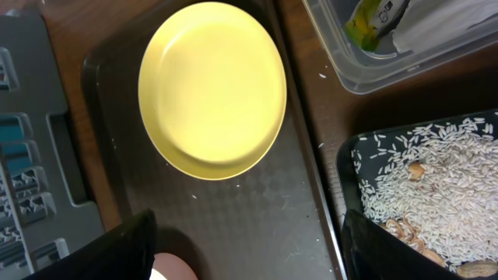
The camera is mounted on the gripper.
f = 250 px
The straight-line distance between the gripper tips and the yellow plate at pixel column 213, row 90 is 20.9 cm.
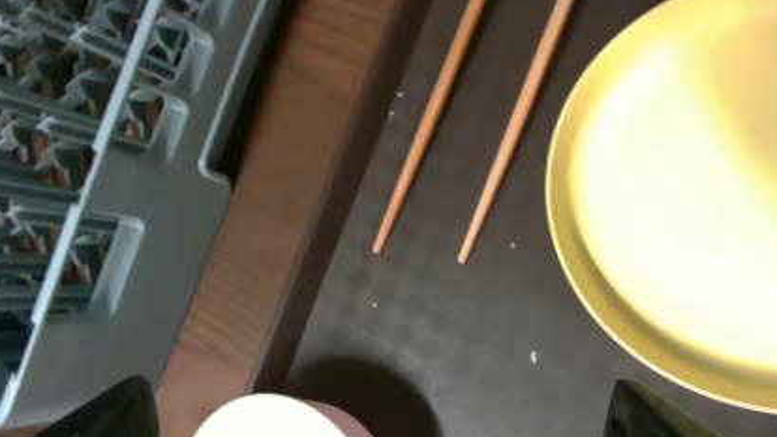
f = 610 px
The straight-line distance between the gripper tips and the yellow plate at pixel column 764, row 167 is 24.5 cm.
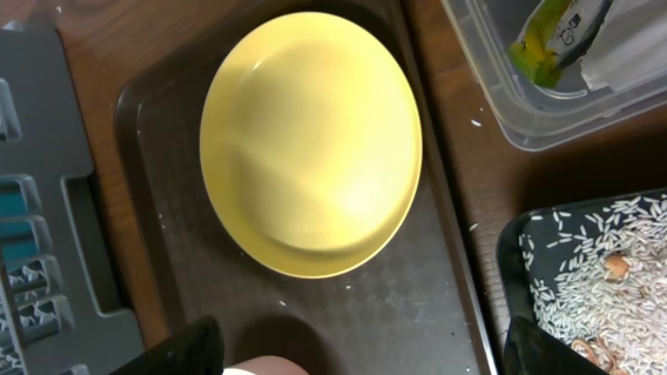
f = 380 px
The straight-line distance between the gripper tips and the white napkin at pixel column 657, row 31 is 18.0 cm.
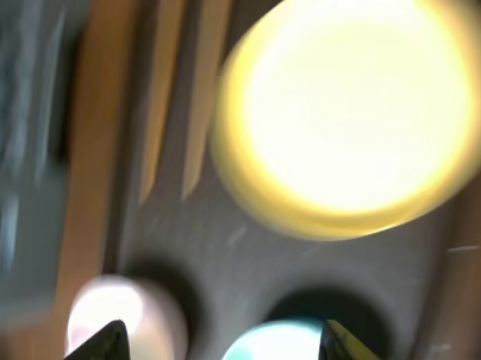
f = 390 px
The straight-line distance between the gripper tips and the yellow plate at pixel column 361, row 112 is 24.1 cm.
